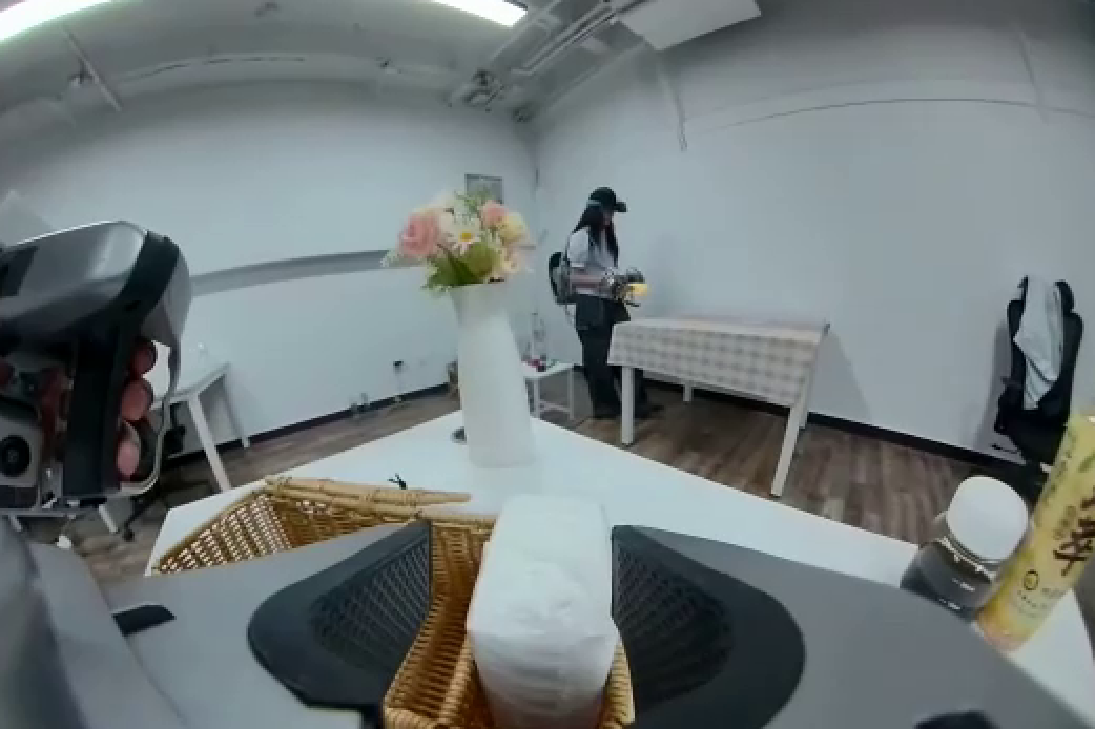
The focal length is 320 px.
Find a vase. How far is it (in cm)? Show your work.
Position in the image: (497, 414)
Opposite edges: (479, 283), (502, 467)
Size in pixels = sqrt((502 - 479)^2 + (467 - 283)^2) = 185 px
True size ≈ 23.1 cm
Distance from the camera = focal length * true size / size in pixels = 320 * 23.1 / 185 = 40.0 cm
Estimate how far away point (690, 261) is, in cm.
218.6
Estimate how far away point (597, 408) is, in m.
2.254
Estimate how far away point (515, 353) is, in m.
0.390
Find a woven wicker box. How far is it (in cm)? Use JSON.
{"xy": [299, 511], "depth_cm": 22.6}
